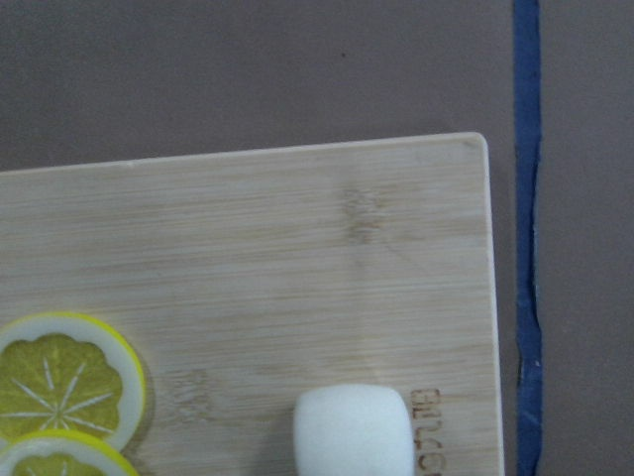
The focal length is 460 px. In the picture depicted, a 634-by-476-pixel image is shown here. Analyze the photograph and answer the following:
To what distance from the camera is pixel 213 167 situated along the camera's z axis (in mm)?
154

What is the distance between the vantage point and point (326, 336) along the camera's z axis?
0.514 feet

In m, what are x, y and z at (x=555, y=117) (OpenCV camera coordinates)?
(0.086, -0.045, 0.167)

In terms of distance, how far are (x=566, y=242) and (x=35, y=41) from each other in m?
0.20

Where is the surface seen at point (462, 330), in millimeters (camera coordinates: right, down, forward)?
(49, 31, 157)

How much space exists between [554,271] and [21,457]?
19.5 cm

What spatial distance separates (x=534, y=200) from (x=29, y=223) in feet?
0.58

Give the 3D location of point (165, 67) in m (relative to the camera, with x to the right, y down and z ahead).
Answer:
(-0.054, -0.061, 0.164)

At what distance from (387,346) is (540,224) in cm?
7.2

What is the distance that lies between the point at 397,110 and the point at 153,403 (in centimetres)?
13.3

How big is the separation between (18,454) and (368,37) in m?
0.18

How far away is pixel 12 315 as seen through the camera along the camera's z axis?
15.4cm

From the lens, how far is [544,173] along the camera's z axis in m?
0.17

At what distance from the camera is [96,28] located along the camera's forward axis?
16.3 cm

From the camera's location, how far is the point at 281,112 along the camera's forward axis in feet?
0.54

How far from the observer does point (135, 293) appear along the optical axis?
15.5cm

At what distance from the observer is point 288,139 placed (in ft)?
0.55

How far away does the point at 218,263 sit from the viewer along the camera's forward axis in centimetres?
15.5
